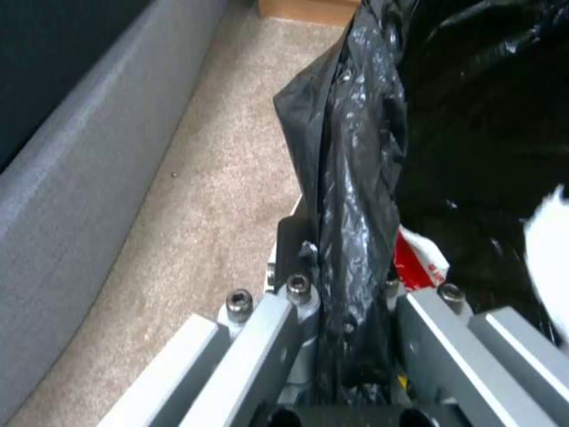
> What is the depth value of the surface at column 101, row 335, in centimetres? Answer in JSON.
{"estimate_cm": 44.6}
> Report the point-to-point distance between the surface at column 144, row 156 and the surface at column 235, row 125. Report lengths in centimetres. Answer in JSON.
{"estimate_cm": 18.7}
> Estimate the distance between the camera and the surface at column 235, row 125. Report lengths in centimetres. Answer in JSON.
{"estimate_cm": 61.5}
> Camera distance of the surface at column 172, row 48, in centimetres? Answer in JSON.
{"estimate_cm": 56.0}
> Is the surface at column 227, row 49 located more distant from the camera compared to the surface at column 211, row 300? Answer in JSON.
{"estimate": true}
